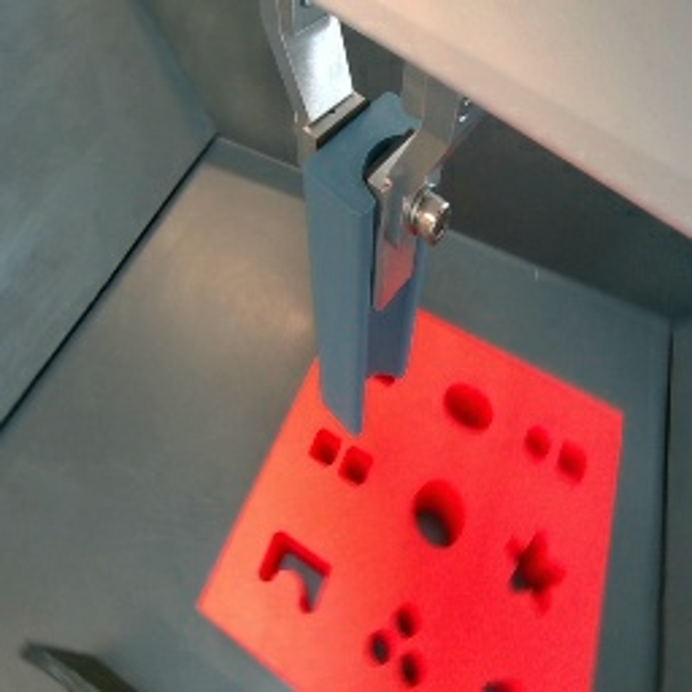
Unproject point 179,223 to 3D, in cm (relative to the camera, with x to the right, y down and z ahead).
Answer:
(-17.9, -10.4, 47.6)

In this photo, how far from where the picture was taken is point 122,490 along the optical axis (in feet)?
1.15

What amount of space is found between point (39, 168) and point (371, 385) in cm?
35.4

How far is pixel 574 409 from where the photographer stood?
12.61 inches

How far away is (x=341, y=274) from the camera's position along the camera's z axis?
0.14 meters

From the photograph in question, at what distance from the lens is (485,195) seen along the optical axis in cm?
42.3

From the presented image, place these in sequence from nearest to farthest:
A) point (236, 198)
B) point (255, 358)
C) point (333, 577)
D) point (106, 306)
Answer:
point (333, 577) < point (255, 358) < point (106, 306) < point (236, 198)

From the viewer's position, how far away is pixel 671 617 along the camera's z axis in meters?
0.29

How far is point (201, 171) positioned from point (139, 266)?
12.2 cm

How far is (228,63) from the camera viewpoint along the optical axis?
0.48 m

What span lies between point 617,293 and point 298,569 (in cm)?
36.5

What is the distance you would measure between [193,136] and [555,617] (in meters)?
0.52

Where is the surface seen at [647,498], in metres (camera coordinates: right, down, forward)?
(0.252, 0.094, 0.340)

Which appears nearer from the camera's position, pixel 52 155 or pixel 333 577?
pixel 333 577

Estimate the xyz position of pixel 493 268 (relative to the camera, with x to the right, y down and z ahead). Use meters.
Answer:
(0.163, -0.061, 0.441)

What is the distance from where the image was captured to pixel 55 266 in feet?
1.33

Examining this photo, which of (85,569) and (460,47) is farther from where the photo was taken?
(85,569)

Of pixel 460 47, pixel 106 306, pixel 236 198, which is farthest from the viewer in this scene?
pixel 236 198

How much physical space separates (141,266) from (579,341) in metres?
0.45

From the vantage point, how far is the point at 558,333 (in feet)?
1.34

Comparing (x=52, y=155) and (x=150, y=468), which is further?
(x=52, y=155)

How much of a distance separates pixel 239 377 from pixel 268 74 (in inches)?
9.99

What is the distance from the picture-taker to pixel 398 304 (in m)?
0.17
